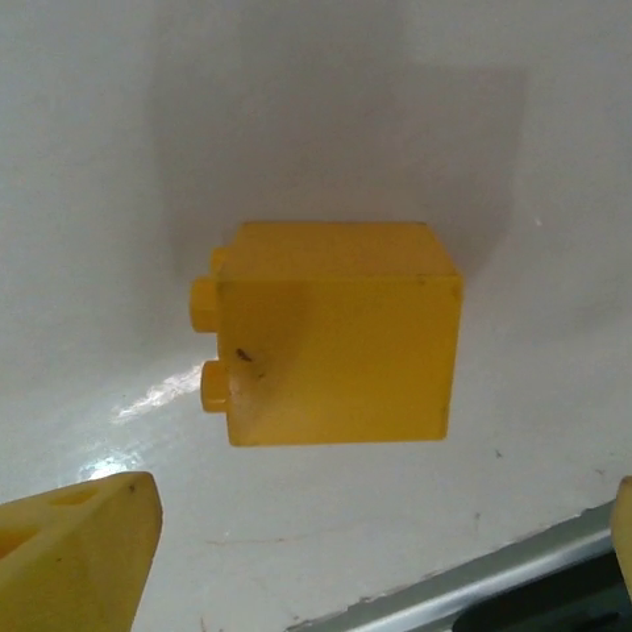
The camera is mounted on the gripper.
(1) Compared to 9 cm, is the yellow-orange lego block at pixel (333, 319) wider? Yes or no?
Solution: no
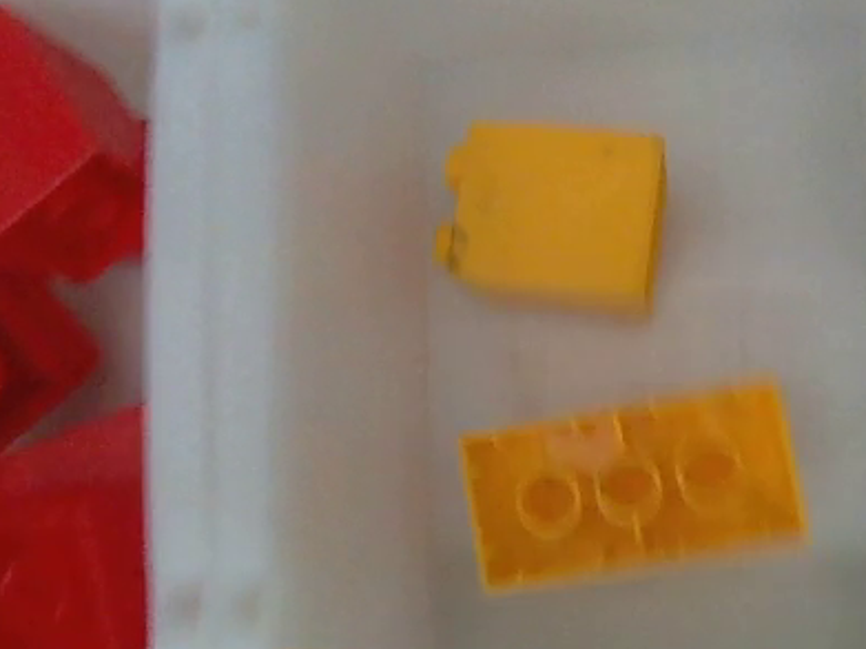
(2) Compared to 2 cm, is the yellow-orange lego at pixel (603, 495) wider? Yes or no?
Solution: yes
